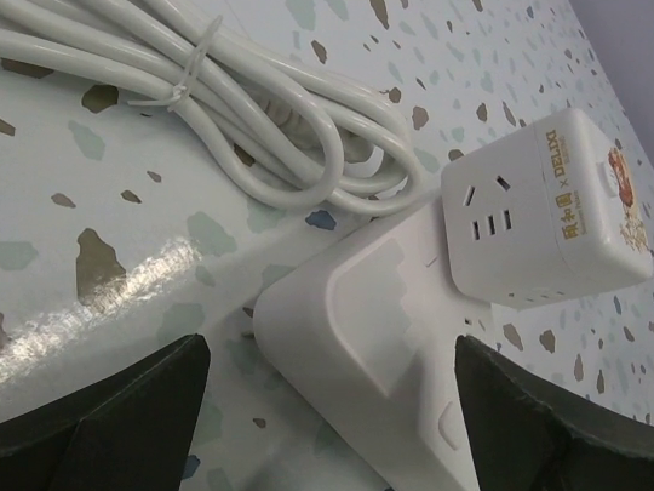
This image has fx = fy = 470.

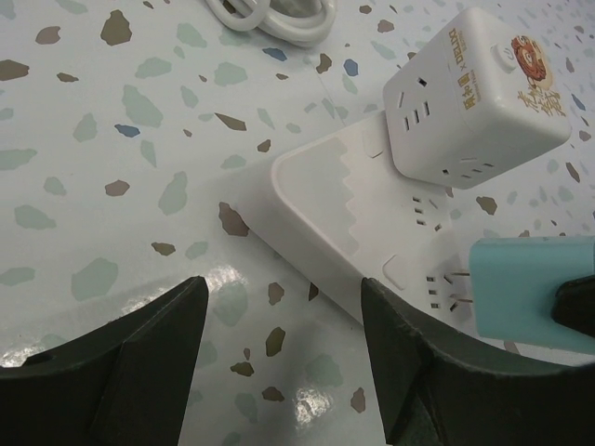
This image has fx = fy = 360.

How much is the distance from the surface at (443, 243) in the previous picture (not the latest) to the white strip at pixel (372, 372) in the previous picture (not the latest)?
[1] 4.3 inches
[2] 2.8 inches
[2]
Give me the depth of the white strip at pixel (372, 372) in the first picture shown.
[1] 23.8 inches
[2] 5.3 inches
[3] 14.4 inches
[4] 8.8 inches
[2]
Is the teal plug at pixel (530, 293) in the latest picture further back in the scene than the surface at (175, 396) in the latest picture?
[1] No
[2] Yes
[2]
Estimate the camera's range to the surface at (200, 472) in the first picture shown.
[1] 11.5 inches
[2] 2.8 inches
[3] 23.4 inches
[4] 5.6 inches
[4]
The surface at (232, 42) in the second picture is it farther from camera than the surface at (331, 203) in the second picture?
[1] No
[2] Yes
[2]
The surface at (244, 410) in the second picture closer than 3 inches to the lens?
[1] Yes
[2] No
[2]
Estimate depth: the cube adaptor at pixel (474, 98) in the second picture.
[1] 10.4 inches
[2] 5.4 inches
[2]
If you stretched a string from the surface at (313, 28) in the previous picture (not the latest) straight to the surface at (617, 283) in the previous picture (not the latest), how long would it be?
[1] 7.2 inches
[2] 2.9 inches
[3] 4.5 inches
[1]
